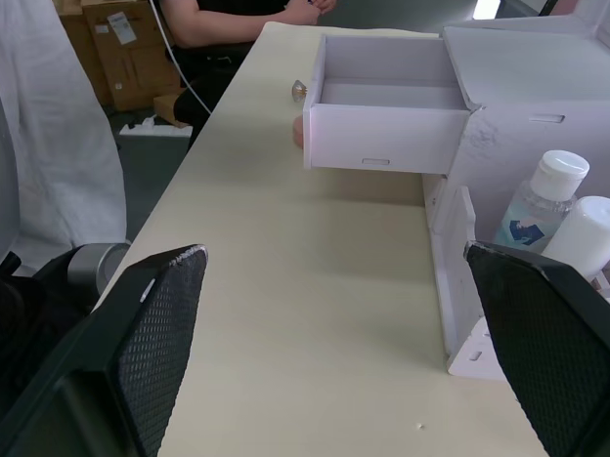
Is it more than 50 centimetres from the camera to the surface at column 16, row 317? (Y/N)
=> N
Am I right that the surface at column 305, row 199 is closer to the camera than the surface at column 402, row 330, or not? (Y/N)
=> N
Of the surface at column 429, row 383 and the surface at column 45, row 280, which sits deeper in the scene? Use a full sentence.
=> Depth comparison of the surface at column 429, row 383 and the surface at column 45, row 280: the farther is the surface at column 45, row 280.
